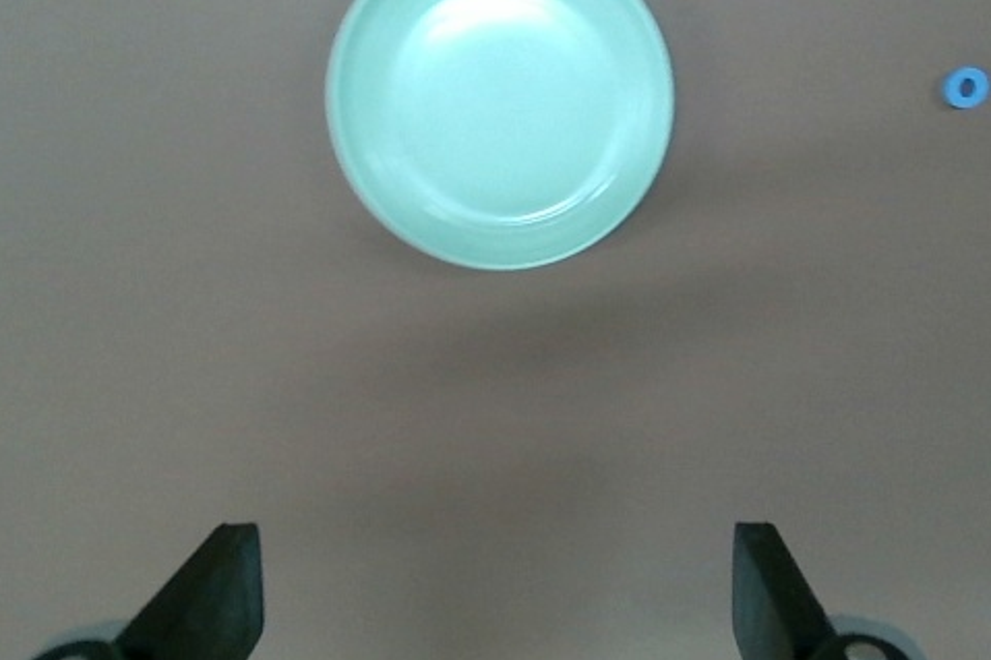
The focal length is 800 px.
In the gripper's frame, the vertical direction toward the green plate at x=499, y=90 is up.
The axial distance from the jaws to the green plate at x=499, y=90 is 330 mm.
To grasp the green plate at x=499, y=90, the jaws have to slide left.
